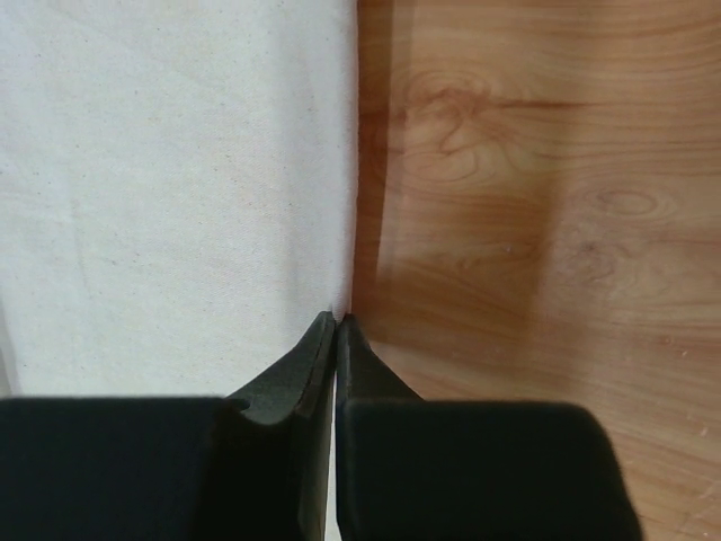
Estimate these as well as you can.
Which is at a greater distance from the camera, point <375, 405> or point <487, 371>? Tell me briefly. I think point <487, 371>.
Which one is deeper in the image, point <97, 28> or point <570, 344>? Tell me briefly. Point <97, 28> is more distant.
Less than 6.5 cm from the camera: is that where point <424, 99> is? no
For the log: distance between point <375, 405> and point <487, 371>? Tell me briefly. That's roughly 11.4 cm.
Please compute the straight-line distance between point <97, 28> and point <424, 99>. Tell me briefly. It's about 11.5 cm.
